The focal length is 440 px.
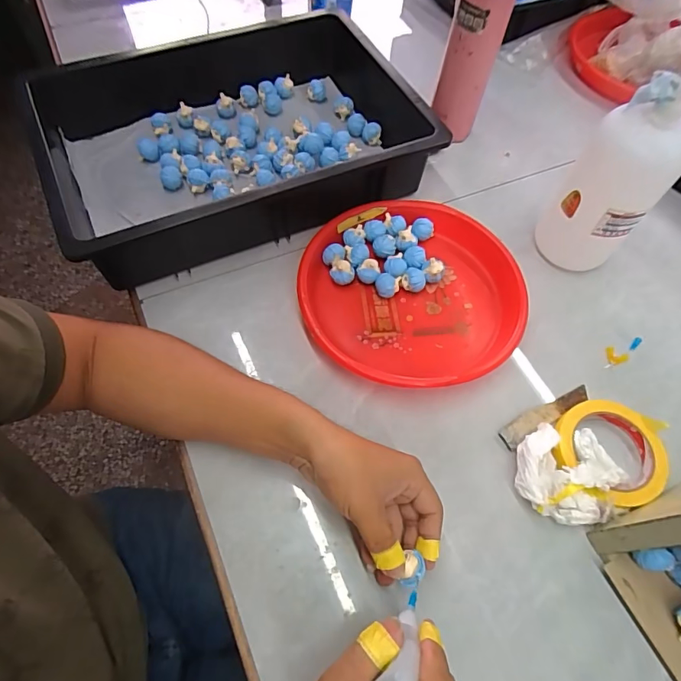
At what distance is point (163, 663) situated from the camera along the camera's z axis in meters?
0.431

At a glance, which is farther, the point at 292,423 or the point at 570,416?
the point at 570,416

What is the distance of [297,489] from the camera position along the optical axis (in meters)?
0.412

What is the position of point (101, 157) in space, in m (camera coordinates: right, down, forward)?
(-0.319, -0.242, 0.601)

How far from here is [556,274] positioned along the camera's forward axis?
22.33 inches

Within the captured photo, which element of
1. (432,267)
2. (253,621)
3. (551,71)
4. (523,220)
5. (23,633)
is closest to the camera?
(23,633)

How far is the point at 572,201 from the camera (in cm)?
50.2

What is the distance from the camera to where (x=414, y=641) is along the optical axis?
11.12 inches

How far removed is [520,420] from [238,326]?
32.1cm

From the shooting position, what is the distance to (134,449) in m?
1.136

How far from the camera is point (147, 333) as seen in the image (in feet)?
1.382

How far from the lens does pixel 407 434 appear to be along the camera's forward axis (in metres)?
0.451

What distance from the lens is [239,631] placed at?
0.359 meters

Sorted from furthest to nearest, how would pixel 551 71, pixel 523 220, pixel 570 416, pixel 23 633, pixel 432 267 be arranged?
1. pixel 551 71
2. pixel 523 220
3. pixel 432 267
4. pixel 570 416
5. pixel 23 633

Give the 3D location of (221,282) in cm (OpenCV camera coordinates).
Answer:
(-14.4, -6.8, 53.5)

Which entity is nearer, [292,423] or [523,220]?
[292,423]

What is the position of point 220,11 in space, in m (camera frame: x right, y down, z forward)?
(-0.222, -0.601, 0.848)

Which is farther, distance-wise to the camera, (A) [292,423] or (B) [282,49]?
(B) [282,49]

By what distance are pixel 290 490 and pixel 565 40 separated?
2.855ft

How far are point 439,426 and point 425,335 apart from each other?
108mm

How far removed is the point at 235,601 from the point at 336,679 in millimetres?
129

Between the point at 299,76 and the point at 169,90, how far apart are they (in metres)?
0.192

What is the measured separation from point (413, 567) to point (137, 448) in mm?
989
